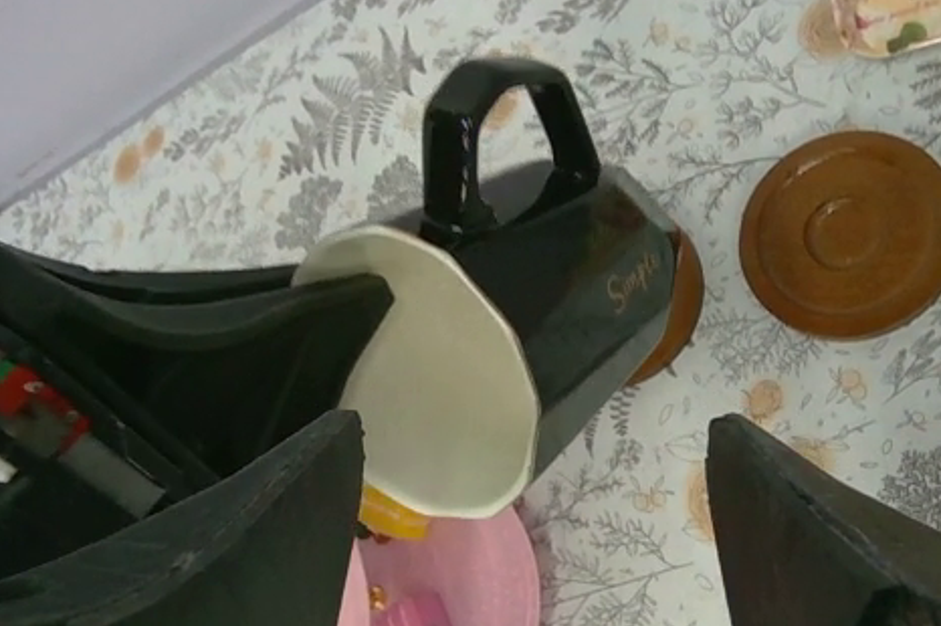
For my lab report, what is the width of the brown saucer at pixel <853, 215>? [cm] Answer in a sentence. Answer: I'd estimate 10.7 cm.
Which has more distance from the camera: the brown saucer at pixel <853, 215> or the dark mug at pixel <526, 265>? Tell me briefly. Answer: Farther: the brown saucer
